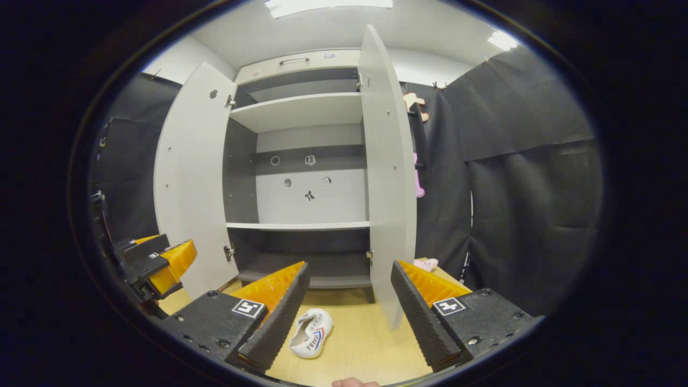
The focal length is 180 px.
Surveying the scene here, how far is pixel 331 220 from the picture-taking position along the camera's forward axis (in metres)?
0.74

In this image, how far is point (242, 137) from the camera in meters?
0.58

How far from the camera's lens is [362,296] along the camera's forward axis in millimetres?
525

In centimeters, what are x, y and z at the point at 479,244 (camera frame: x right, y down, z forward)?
(90.4, 35.8, 85.1)

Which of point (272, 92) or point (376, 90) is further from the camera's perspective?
point (272, 92)

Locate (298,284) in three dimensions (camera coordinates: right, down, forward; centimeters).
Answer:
(-3.5, 7.5, 11.2)

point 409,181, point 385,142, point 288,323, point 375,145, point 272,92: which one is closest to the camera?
point 288,323

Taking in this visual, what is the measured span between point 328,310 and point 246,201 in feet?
1.82

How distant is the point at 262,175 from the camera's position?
72.4 cm

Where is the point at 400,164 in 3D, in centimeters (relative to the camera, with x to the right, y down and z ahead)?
(7.3, -5.0, 21.6)

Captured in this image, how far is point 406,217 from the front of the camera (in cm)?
20.5

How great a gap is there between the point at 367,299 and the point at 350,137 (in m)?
0.74

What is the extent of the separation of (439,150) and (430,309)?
1.12m

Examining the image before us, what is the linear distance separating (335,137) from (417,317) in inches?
29.75

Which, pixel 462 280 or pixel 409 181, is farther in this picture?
pixel 462 280

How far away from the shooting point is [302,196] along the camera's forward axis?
73.4 cm

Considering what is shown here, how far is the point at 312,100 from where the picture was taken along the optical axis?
473 millimetres

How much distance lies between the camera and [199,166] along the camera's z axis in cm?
34.0

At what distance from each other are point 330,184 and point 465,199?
2.877 ft

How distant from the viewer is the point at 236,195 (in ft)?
1.81

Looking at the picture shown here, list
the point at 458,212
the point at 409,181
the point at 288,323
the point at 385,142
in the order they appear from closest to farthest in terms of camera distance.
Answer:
the point at 288,323 < the point at 409,181 < the point at 385,142 < the point at 458,212

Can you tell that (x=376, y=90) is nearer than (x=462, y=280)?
Yes

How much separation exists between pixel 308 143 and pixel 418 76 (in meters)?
1.17
